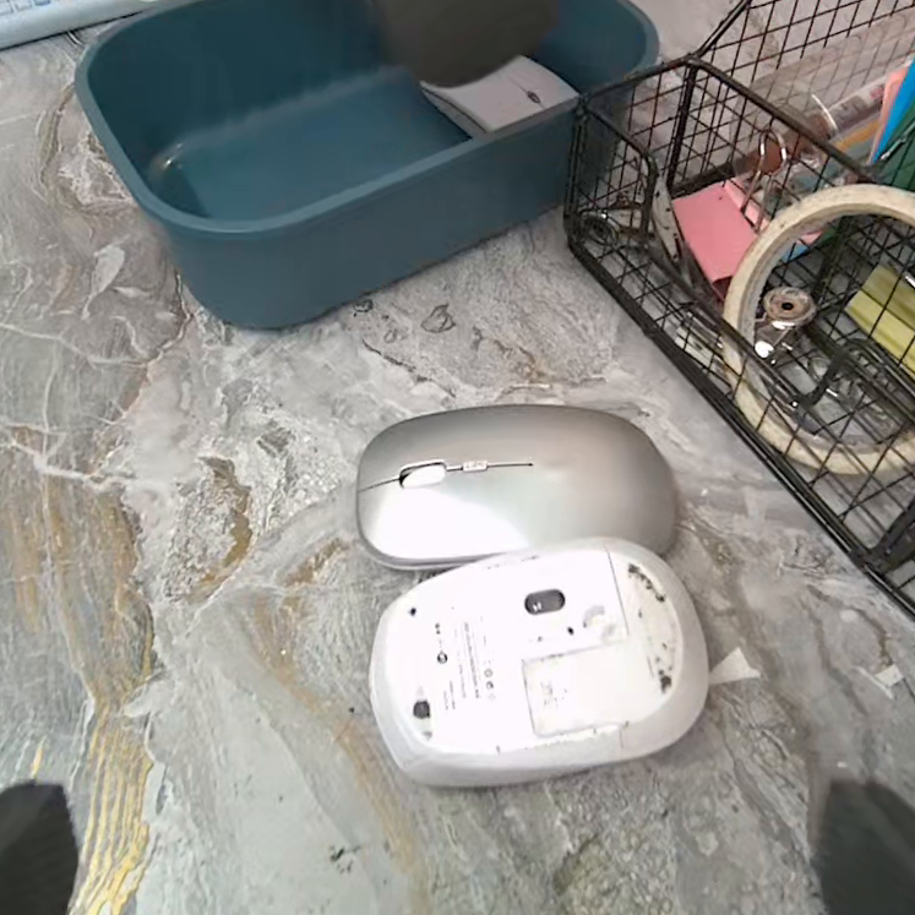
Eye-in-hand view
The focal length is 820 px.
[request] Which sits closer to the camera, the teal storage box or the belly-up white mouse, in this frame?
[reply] The belly-up white mouse is closer.
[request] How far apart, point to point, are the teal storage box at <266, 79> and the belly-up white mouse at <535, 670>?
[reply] Straight line: 311 mm.
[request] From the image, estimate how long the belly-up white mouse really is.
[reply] close to 97 mm
